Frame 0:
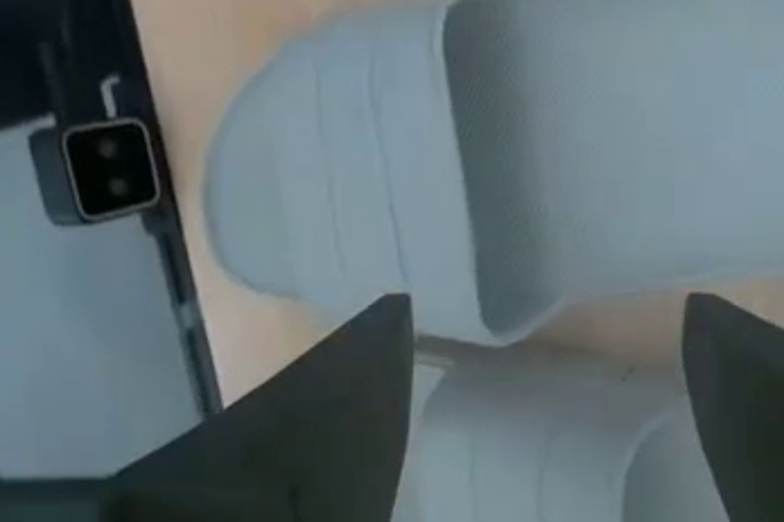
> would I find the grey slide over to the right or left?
Right
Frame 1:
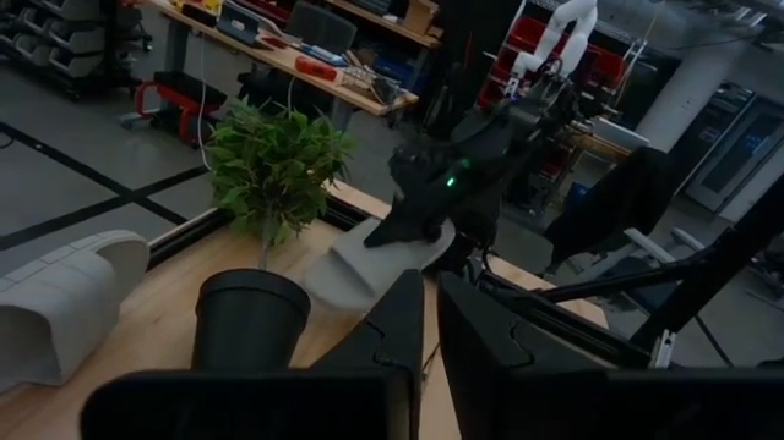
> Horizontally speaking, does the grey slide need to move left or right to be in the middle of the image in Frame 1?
Right
